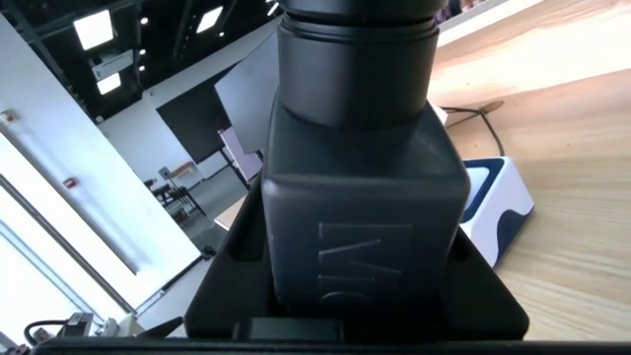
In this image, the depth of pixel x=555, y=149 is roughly 0.398 m.
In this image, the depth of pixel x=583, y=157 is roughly 0.360 m.
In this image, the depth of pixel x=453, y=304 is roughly 0.070 m.
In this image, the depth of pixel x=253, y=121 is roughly 1.090 m.
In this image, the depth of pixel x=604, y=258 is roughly 0.250 m.
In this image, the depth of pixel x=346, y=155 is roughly 0.061 m.
